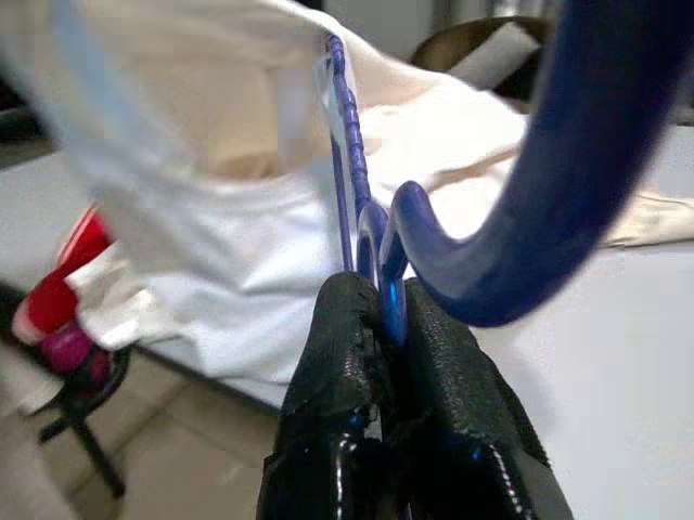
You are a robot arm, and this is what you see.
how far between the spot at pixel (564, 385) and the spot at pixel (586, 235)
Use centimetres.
23.9 centimetres

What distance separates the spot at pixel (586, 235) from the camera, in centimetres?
6.1 centimetres

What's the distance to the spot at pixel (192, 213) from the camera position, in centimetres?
22.0 centimetres

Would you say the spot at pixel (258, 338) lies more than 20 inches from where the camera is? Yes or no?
no

